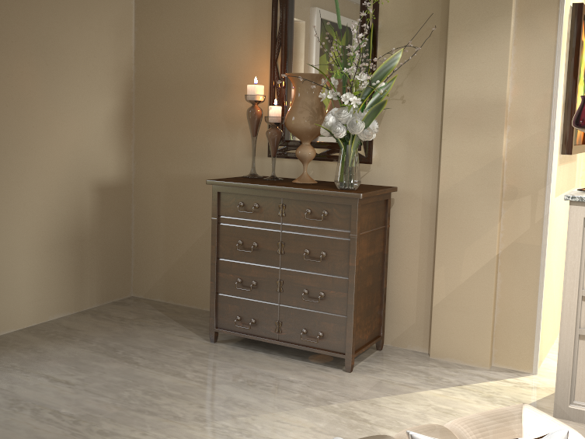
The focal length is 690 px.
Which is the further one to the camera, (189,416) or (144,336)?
(144,336)

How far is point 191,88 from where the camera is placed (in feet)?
12.8

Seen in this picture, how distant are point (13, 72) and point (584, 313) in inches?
111

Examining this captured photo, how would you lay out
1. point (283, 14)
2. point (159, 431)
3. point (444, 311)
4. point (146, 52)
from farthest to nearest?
point (146, 52) > point (283, 14) > point (444, 311) > point (159, 431)

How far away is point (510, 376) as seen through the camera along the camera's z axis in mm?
3085

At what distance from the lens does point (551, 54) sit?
9.60 feet

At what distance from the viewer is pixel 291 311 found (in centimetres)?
321

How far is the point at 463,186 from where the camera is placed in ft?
10.3

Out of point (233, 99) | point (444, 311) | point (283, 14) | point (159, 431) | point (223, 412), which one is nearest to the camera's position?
point (159, 431)

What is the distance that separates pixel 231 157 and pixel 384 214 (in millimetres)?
996

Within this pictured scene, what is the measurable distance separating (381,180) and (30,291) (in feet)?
6.20

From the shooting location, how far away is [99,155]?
393 centimetres

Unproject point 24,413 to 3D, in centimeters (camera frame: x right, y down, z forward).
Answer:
(-99, 71, 261)

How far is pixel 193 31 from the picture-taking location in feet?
12.6

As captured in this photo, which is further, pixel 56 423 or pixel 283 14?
pixel 283 14

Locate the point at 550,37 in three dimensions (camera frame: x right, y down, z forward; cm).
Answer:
(112, -79, 292)

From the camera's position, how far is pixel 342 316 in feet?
10.1

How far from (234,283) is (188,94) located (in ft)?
3.95

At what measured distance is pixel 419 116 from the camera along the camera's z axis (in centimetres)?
325

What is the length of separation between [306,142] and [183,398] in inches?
51.6

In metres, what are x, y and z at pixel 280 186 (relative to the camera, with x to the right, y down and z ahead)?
(-0.05, -0.15, 3.15)

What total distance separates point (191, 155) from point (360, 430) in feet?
6.56

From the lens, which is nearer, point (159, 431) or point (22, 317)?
point (159, 431)
